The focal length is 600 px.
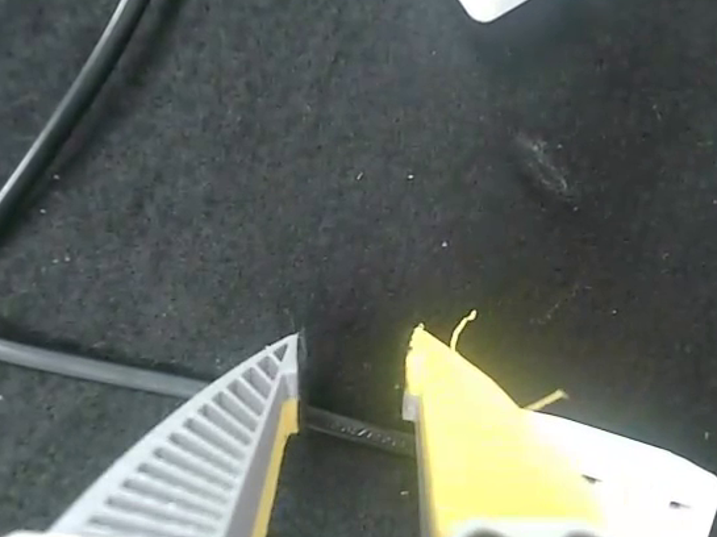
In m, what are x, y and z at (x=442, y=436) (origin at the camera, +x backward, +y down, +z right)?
(-0.097, 0.027, 0.014)

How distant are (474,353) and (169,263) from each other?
0.241ft

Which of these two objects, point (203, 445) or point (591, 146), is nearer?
point (203, 445)

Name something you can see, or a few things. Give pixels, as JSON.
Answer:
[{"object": "thin black cord", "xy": [87, 361]}]

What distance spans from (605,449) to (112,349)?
11.0 cm

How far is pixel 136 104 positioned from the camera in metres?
0.131

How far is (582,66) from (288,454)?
0.116 m

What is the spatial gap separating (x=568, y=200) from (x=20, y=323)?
128mm

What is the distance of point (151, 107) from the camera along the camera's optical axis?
0.131 meters

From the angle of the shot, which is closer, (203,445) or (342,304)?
(203,445)

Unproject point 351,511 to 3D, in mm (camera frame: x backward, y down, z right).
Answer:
(-140, 57, -2)

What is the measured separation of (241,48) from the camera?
0.134 meters

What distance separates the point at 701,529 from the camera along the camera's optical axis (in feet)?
0.424

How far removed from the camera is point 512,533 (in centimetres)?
7.5

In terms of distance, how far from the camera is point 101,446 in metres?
0.132

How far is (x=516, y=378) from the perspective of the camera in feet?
0.475

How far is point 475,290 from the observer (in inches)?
5.64
